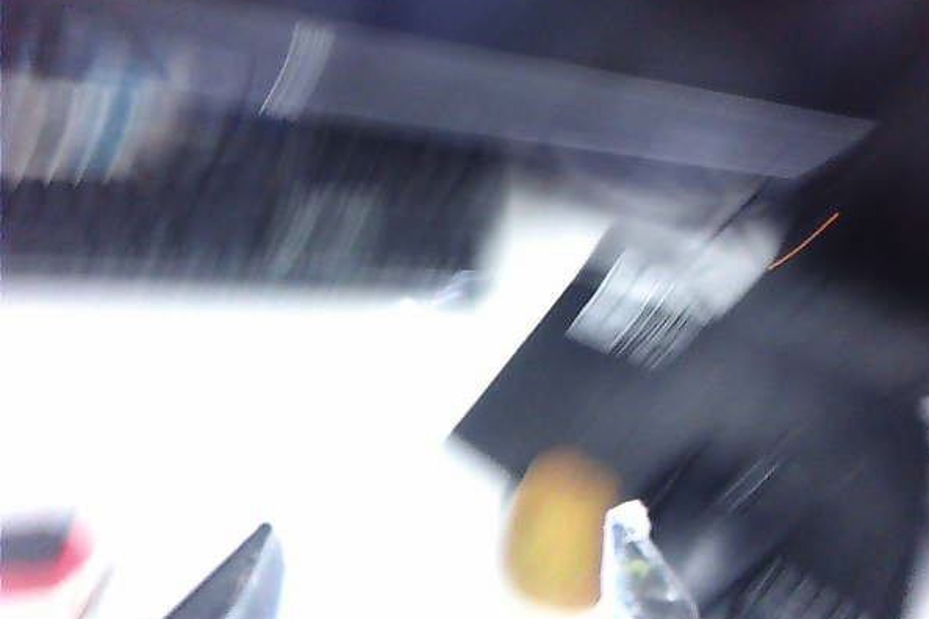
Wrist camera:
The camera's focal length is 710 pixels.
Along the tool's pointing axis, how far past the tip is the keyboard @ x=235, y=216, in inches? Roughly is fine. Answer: 13 in
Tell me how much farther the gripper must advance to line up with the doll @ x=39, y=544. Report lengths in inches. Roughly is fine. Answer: 5 in
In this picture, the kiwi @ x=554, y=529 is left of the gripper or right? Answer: Right
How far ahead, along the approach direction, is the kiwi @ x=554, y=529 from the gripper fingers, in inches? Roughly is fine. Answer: 6 in
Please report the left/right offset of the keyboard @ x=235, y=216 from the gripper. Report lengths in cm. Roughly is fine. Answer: 17 cm to the left
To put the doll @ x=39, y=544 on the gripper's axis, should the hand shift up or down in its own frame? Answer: Down
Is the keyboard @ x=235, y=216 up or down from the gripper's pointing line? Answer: Down
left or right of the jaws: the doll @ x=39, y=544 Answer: Left
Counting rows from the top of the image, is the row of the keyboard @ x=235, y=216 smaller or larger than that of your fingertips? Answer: Smaller
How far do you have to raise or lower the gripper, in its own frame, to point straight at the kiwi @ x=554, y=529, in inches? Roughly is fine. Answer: 7 in down
